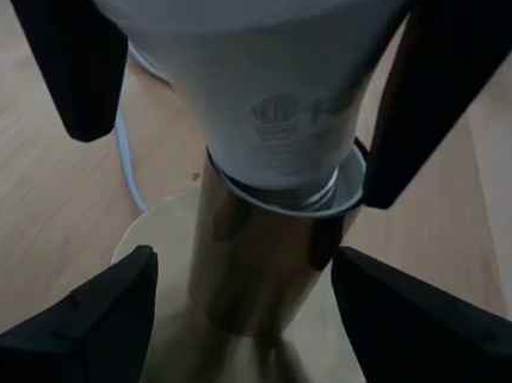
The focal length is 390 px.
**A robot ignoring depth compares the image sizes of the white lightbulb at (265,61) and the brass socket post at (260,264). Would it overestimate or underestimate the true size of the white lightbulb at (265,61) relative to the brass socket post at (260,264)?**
Overestimate

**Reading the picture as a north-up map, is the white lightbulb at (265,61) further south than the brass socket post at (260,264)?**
No

